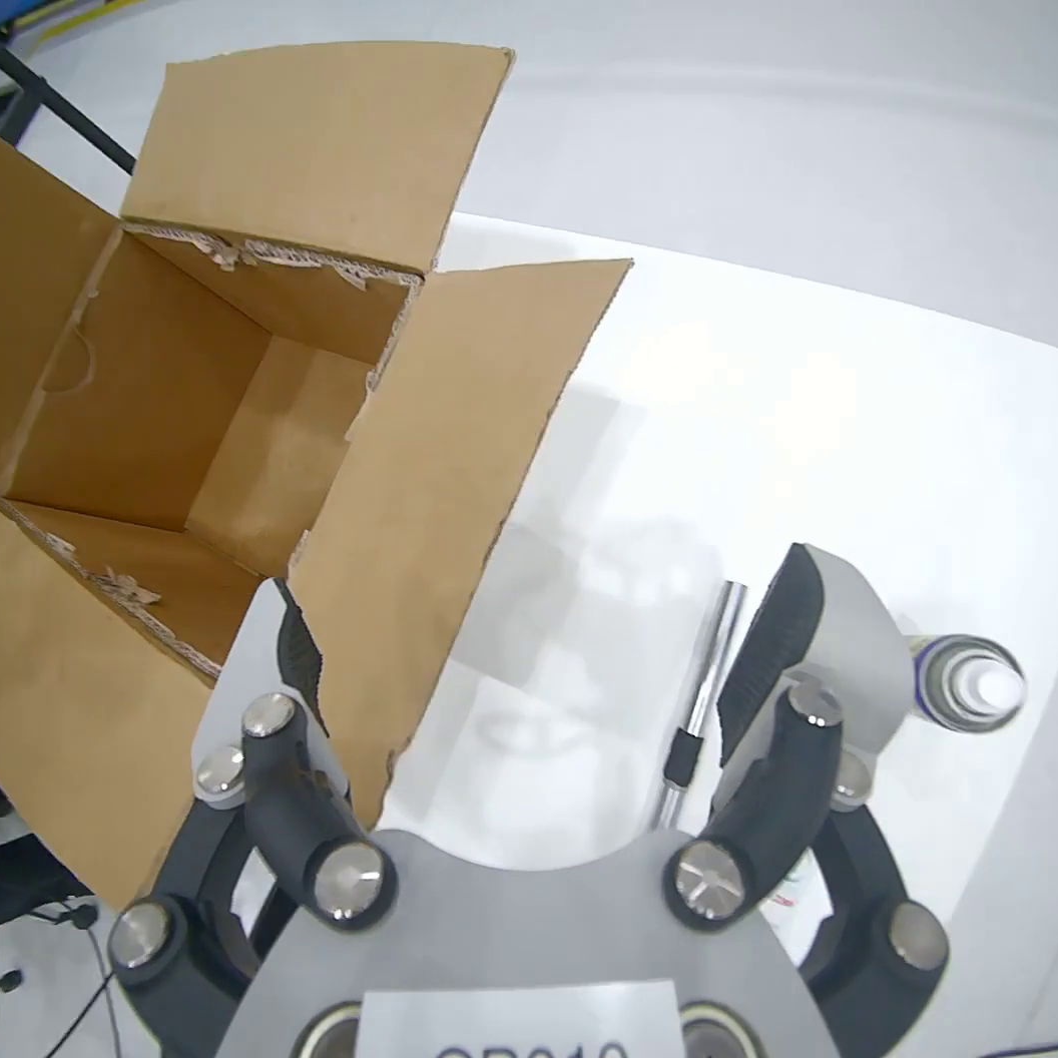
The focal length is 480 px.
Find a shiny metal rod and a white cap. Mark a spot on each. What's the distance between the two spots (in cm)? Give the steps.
Shiny metal rod: pixel (720, 622), depth ≈ 31.9 cm
White cap: pixel (992, 688), depth ≈ 19.1 cm
Difference in the image plane ≈ 7.4 cm
Depth difference = 31.9 − 19.1 = 12.8 cm
Total distance = √(difference in the image plane² + depth difference²) = √(7.4² + 12.8²) = 14.8 cm
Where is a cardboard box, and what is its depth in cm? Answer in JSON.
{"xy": [177, 387], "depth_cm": 42.7}
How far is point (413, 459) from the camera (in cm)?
21.9
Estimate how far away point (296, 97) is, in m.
0.289
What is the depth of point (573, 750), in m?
0.341
